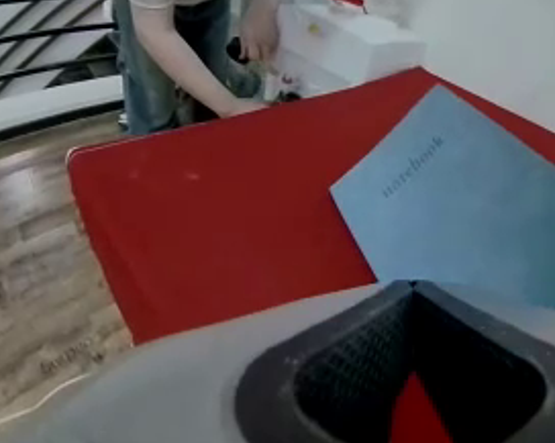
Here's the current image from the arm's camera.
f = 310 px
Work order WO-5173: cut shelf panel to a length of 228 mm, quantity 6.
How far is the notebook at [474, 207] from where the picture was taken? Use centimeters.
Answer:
17.8
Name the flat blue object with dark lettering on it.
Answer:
A notebook
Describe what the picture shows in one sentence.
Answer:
A blue notebook lies on a red-covered table in front of a gripper, while a person in jeans stands at the far side near a white box.
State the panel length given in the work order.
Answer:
The panel length is 228 mm.
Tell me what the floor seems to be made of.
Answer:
Wood or wood-look planks
